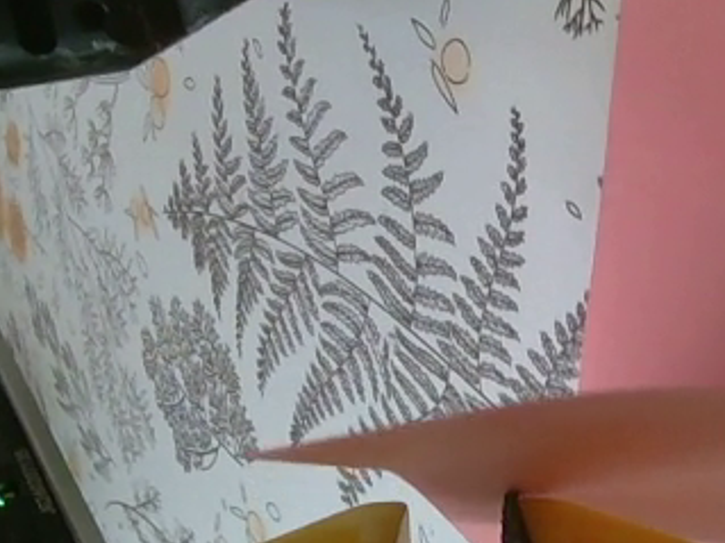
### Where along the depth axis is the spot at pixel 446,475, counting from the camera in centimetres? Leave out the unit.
9.3

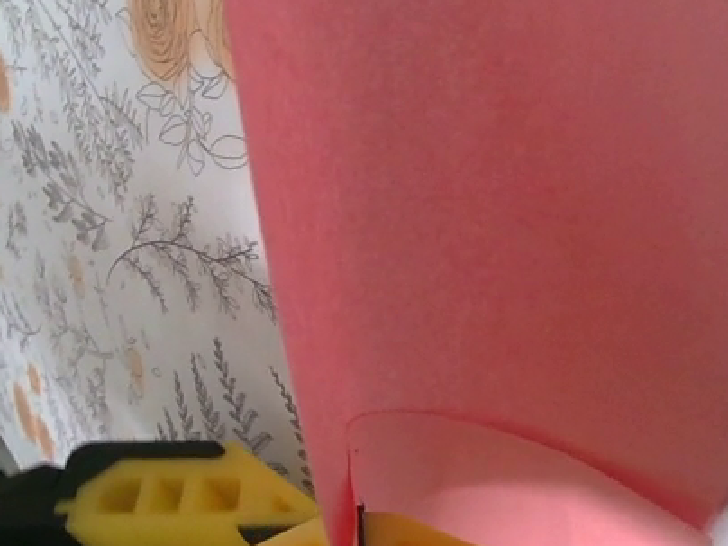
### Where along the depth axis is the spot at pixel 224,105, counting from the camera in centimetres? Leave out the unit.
17.2

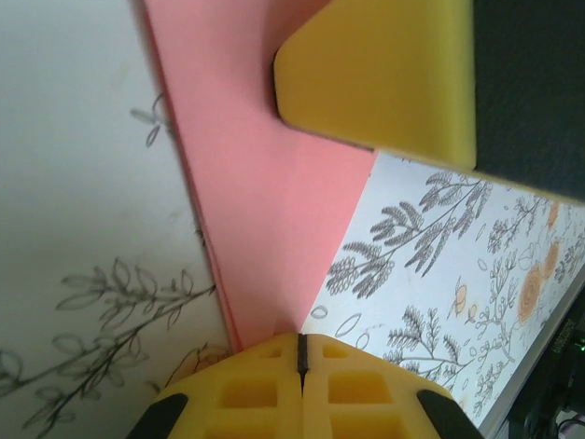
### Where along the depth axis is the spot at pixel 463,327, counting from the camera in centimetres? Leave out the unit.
17.0

